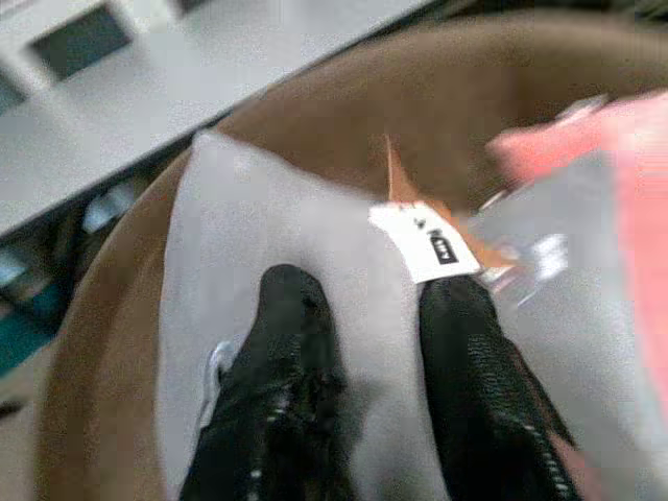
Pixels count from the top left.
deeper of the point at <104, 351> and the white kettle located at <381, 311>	No white kettle in view
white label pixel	<426, 242>
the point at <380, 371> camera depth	7.1 centimeters
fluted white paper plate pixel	No fluted white paper plate in view
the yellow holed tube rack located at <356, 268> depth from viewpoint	Not in this picture
